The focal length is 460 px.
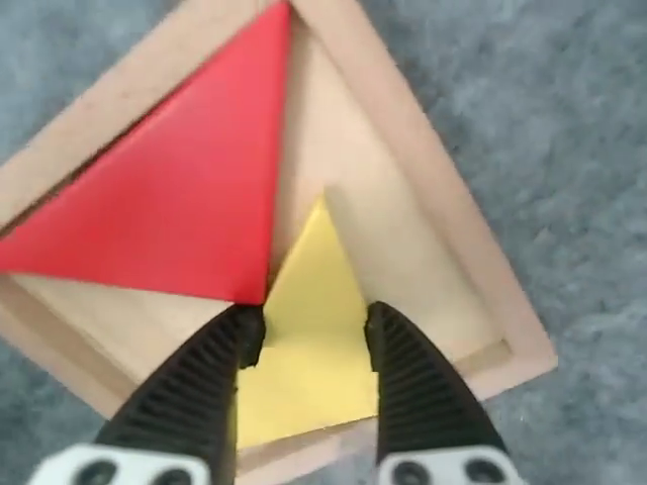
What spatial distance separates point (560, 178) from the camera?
4.80 inches

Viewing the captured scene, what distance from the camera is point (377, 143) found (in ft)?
0.383

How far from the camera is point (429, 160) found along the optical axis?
113mm

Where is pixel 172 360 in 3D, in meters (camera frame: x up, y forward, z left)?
(-0.027, 0.100, 0.032)

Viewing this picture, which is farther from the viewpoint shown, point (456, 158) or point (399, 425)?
point (456, 158)

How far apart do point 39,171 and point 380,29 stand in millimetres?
89

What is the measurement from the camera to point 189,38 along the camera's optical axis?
9.9 centimetres

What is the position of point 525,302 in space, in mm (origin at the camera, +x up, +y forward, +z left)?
(-18, 131, -59)

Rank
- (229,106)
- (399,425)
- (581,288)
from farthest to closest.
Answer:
(581,288) → (229,106) → (399,425)

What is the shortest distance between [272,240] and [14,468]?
148mm

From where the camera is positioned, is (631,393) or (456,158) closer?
(456,158)

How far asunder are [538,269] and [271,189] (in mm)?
81

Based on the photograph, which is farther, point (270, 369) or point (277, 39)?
point (270, 369)

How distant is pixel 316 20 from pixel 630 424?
17.1 centimetres

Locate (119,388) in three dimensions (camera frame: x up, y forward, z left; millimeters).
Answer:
(-49, 150, 65)

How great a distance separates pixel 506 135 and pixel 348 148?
0.040 meters

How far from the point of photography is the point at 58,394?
160 millimetres

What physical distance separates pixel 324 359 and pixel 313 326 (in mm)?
13

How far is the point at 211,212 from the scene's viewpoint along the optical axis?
0.393ft

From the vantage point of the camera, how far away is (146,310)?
0.142 meters

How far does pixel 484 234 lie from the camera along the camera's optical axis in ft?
0.400

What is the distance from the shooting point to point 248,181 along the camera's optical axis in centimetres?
11.6

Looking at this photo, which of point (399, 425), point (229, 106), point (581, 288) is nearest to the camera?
point (399, 425)
